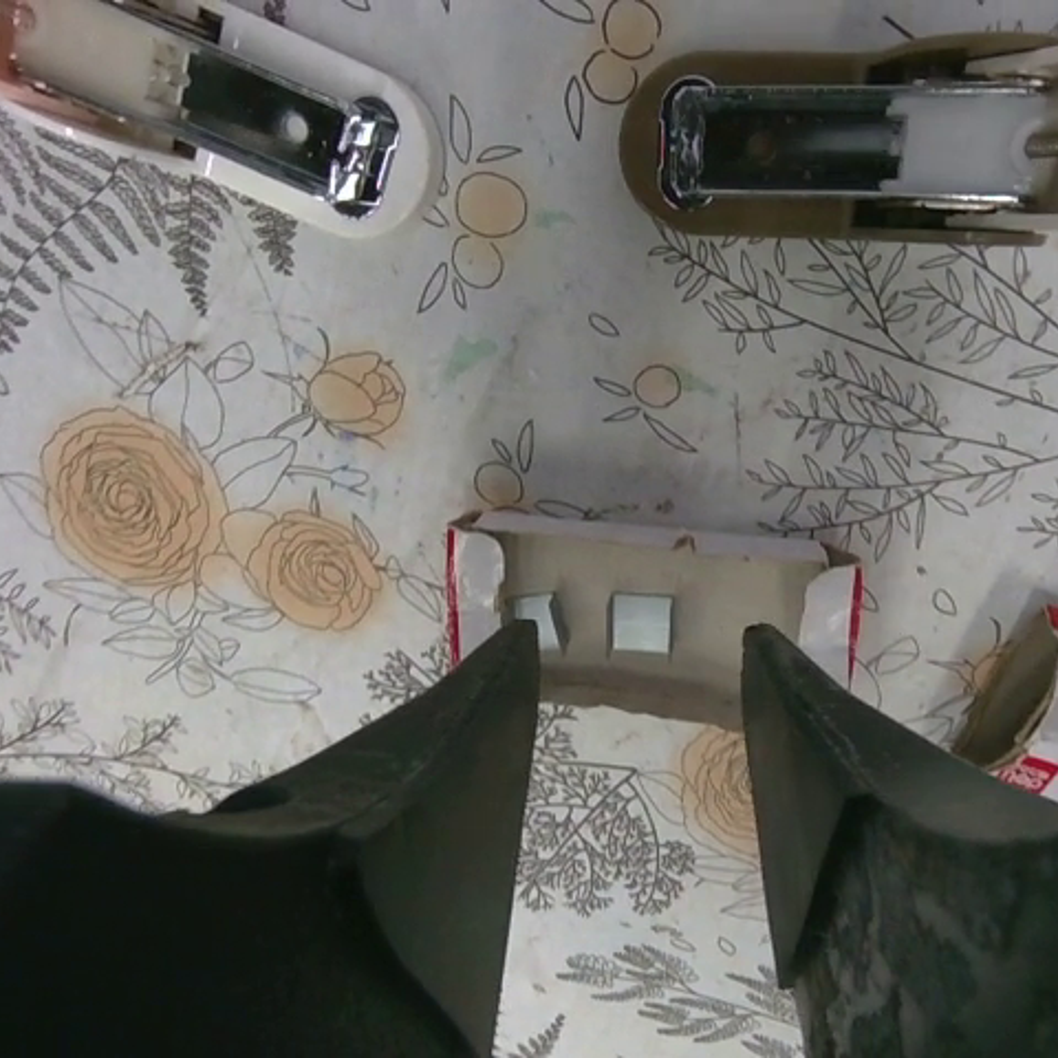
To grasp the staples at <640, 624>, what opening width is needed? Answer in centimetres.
1.2 cm
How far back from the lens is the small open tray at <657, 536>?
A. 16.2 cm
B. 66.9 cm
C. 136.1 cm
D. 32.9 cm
A
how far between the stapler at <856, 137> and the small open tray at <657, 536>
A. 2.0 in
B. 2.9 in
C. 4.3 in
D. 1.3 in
B
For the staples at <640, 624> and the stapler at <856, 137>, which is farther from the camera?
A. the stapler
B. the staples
B
